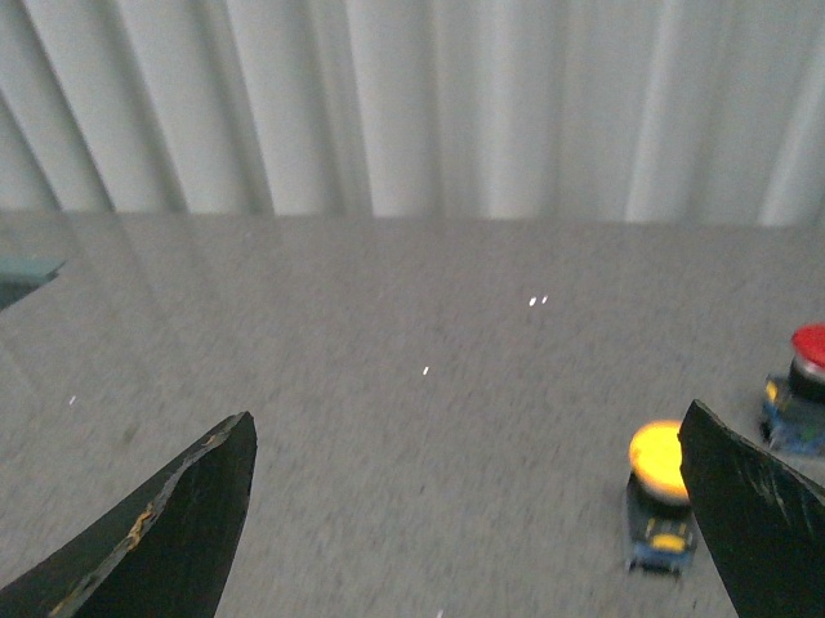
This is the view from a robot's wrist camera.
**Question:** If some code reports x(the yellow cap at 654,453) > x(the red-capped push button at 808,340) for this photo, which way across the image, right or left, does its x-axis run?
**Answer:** Left.

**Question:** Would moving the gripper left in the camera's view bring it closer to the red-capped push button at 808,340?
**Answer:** No.

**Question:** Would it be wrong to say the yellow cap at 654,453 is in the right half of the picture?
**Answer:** No.

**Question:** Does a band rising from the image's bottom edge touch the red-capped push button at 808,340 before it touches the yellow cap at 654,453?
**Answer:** No.

